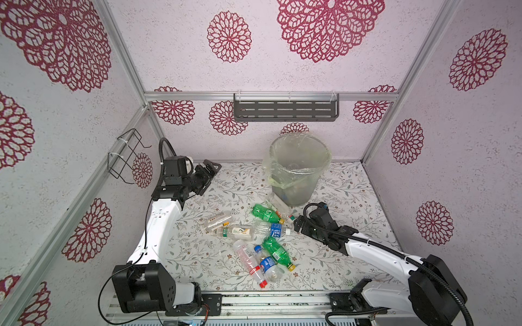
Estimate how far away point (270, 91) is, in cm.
94.1
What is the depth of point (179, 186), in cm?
57.2
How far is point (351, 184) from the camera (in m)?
1.130
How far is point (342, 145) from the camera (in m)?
1.201
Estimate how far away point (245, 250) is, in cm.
83.0
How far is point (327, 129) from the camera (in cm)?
112.4
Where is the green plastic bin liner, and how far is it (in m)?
(291, 160), 0.991 m
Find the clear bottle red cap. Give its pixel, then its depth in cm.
(245, 253), 82.7 cm
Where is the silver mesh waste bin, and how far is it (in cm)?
(298, 163), 101.4 cm
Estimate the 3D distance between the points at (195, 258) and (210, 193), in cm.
34.7
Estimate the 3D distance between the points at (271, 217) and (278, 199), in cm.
11.2
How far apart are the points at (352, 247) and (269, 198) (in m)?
0.519
